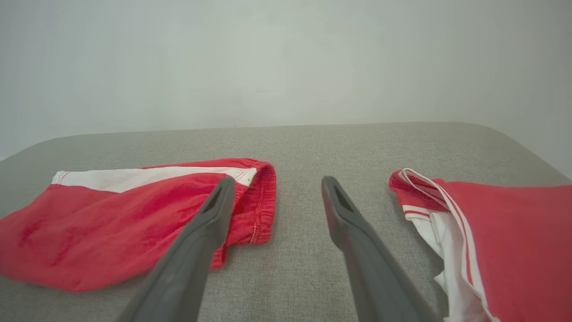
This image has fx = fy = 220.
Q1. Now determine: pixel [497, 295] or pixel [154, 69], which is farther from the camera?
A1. pixel [154, 69]

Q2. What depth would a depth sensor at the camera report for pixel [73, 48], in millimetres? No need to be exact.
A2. 493

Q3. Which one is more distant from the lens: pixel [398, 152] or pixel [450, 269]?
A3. pixel [398, 152]

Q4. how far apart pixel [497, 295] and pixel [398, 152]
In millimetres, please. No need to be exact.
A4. 200

